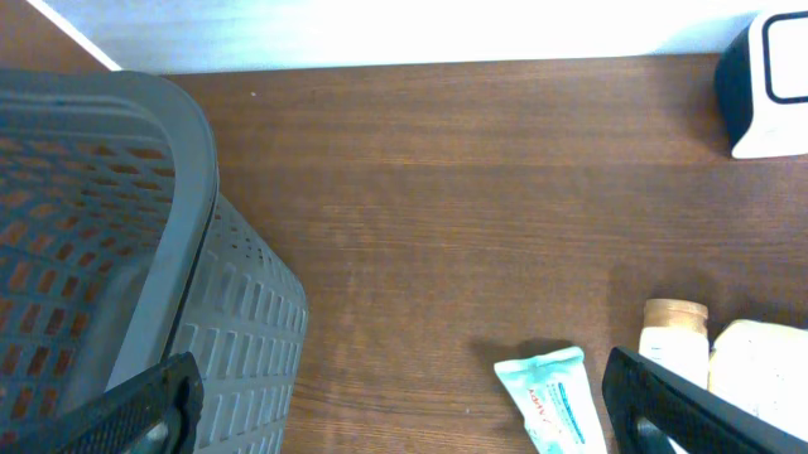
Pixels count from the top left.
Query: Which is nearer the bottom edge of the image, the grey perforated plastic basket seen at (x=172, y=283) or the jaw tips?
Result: The jaw tips are nearer the bottom of the image than the grey perforated plastic basket seen at (x=172, y=283).
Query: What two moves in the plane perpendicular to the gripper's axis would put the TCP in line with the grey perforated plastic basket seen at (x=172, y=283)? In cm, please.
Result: It's 9.5 cm left and 2.1 cm down.
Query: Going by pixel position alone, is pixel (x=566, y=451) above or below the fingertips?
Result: Pixel (x=566, y=451) appears below the fingertips in the photo.
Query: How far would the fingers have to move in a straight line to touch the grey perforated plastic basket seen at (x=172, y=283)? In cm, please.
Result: Close to 11.8 cm.
